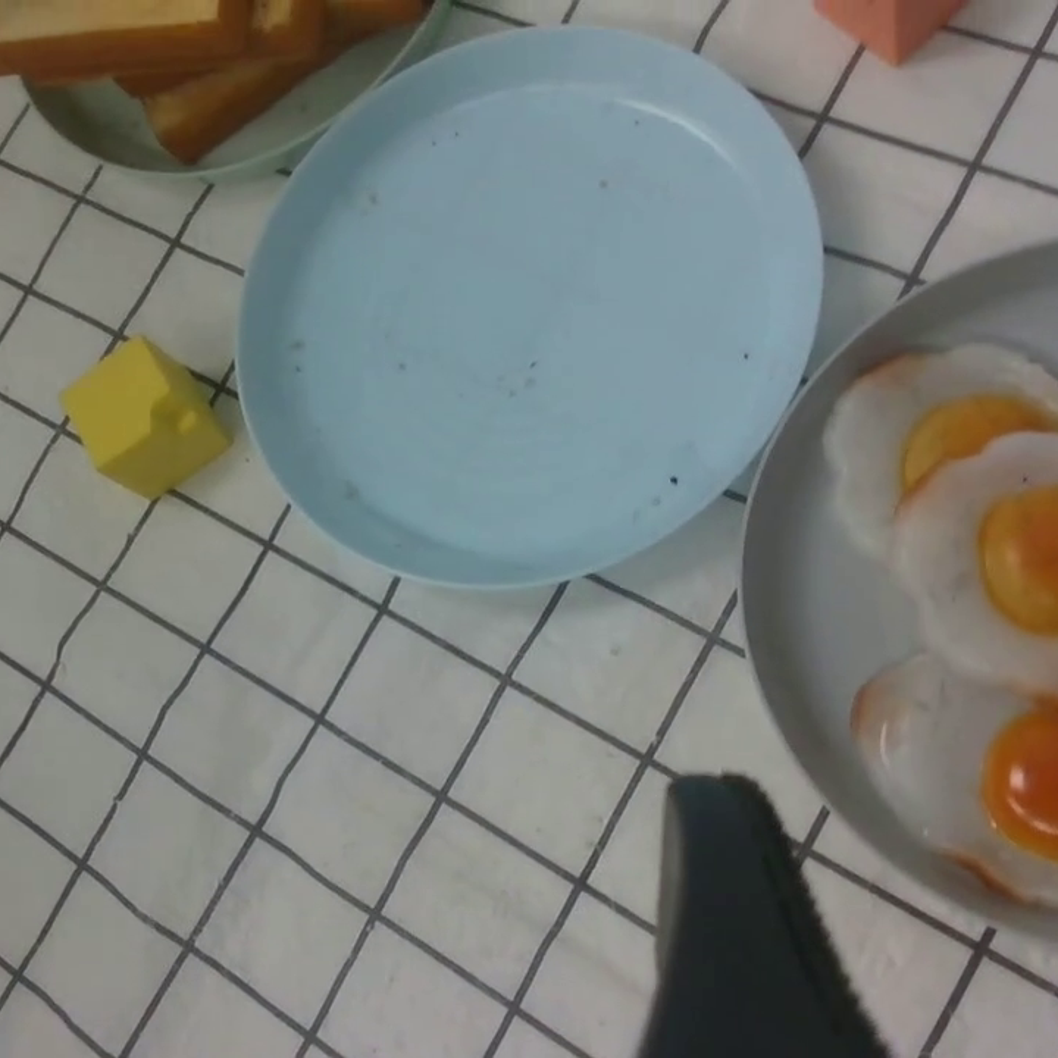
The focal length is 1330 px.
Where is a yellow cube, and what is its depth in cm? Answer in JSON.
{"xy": [140, 413], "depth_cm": 43.2}
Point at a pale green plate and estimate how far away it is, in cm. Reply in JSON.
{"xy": [94, 115], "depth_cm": 51.1}
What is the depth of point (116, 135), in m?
0.505
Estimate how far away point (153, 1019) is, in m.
0.411
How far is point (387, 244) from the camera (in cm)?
45.5
